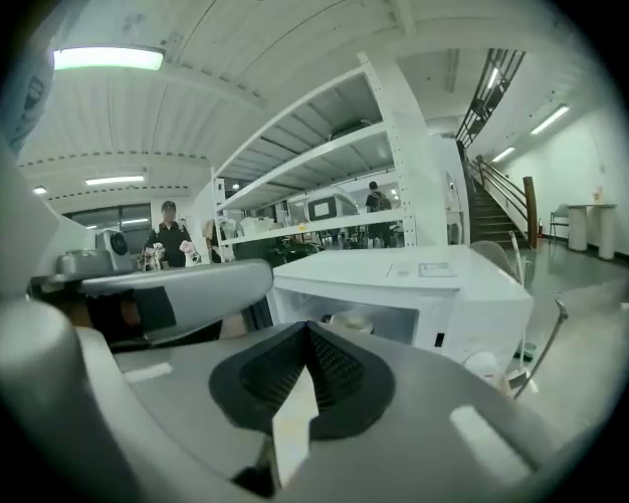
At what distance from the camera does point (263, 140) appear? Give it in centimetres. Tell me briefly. The camera is separated from point (263, 140) by 108.8 cm.
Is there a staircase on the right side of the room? Yes, there is.
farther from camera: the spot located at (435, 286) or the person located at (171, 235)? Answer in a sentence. Between the spot located at (435, 286) and the person located at (171, 235), the greater distance from the camera belongs to the person.
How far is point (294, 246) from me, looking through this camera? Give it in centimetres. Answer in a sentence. From where the picture was taken, point (294, 246) is about 133.7 cm away.
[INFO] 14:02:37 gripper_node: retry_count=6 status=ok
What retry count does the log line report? 6 retries
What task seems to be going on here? Possibly placing something in or taking something from an open white box-shaped unit.
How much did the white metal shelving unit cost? The photo doesn't show what the shelving cost, so I can't tell.
